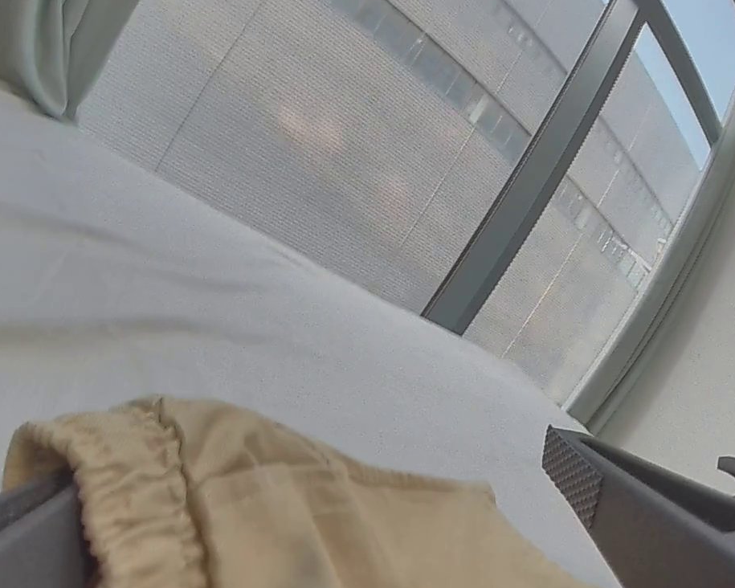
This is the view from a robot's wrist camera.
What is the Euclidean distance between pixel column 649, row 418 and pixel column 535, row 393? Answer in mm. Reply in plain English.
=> Roughly 955 millimeters.
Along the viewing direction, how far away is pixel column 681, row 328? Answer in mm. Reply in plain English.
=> 1753 millimeters.
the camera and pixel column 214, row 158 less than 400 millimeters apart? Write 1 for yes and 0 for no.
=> 0
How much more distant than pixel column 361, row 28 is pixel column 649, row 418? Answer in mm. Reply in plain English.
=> My estimate is 760 millimeters.
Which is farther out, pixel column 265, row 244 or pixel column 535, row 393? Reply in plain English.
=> Pixel column 535, row 393, I'd say.
